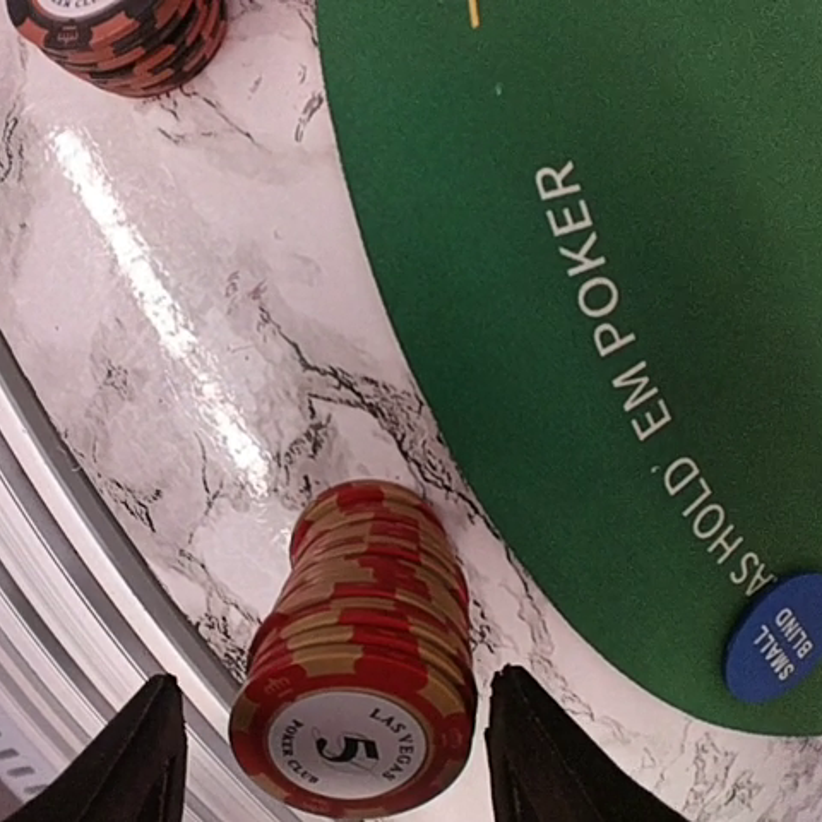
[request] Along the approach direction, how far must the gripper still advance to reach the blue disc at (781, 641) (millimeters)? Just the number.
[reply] 31
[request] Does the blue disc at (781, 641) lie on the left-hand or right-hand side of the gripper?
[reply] right
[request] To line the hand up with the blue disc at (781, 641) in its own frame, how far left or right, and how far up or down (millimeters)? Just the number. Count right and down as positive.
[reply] 143, 41
